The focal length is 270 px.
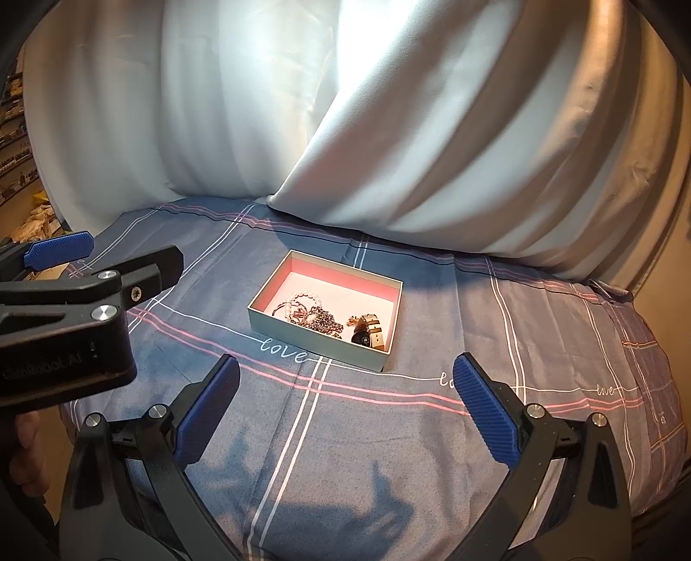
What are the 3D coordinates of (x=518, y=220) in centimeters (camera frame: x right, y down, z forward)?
(35.5, -11.9, 45.1)

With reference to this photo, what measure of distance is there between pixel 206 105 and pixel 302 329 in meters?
0.474

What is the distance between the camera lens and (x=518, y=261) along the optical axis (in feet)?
1.866

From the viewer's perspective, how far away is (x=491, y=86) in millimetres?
259

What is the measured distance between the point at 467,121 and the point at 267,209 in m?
0.516

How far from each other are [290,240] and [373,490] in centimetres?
48.4

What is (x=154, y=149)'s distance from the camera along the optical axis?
50.4cm

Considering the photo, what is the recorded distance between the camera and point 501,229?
18.68 inches

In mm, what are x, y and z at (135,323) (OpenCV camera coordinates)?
(-344, 73, 332)

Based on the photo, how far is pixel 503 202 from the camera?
40.3 centimetres

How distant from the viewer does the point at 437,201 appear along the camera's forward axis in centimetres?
43.3

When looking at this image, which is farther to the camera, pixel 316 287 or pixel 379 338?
pixel 316 287

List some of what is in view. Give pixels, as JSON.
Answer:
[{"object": "bracelet", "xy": [302, 298]}]

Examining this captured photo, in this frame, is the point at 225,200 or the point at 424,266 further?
the point at 225,200

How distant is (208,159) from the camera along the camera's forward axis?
53.1 centimetres

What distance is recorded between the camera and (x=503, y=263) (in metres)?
0.577

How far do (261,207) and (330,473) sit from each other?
61.1 centimetres

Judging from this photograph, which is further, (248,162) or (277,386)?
(248,162)
